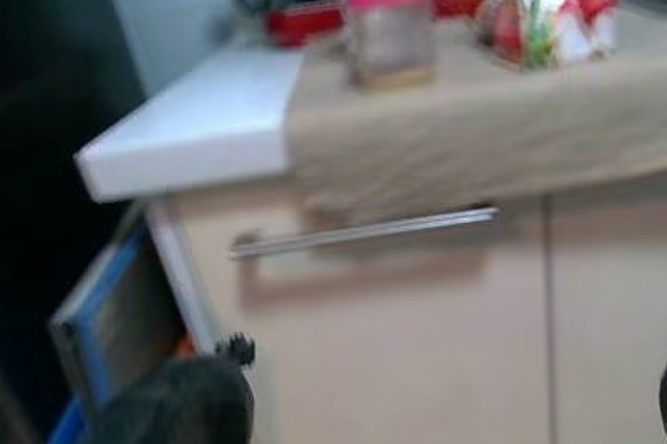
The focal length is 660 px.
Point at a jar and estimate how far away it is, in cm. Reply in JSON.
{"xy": [392, 34], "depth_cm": 46.8}
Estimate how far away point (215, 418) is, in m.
0.088
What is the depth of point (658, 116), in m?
0.449
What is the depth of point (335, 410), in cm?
60.8
